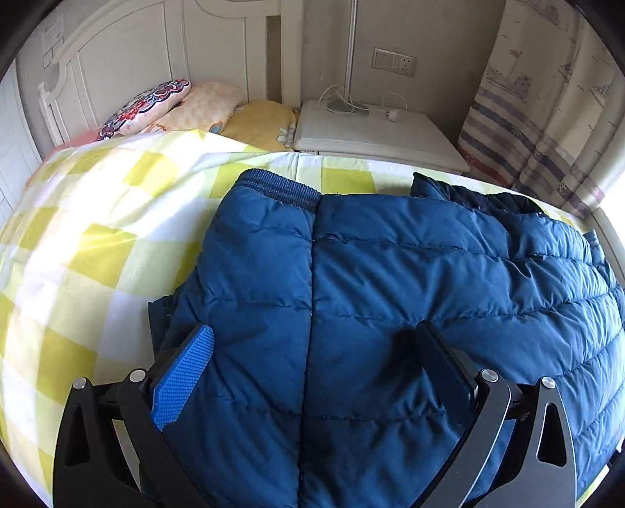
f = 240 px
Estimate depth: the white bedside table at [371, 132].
It's roughly 630 millimeters from the lens.
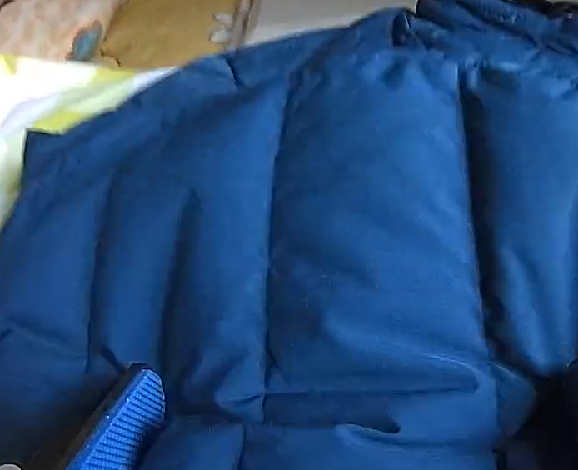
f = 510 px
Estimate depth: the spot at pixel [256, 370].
It's roughly 110 millimeters from the lens.
